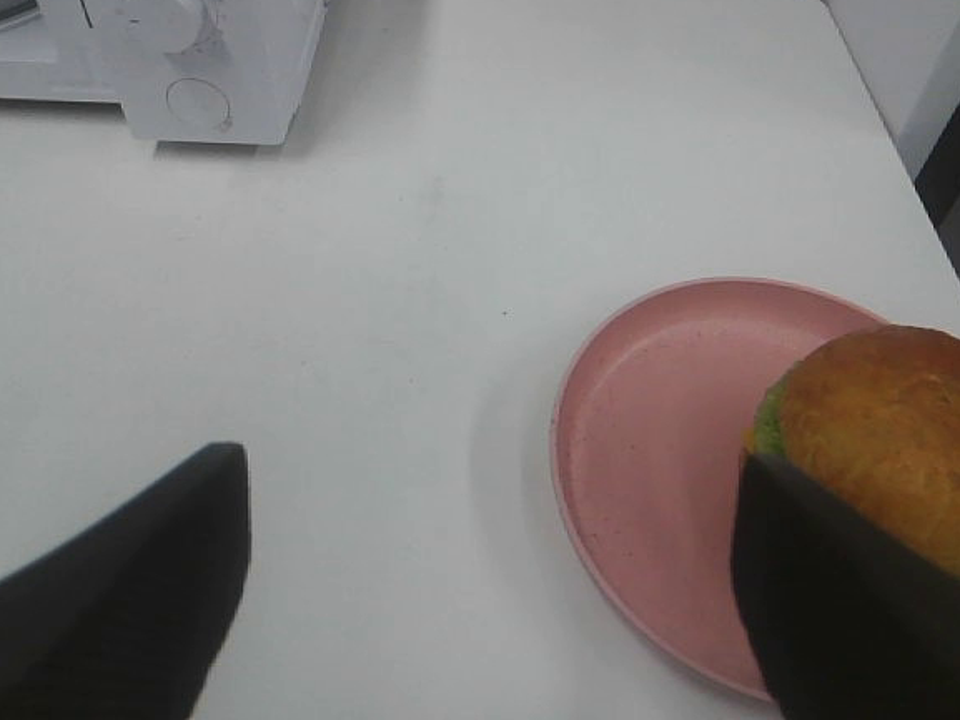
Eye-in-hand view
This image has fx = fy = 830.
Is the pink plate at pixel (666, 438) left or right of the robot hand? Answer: Right.
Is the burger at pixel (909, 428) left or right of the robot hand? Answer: Right.
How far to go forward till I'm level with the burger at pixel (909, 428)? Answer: 15.9 cm.
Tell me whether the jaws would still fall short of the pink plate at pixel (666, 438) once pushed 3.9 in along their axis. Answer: Yes.
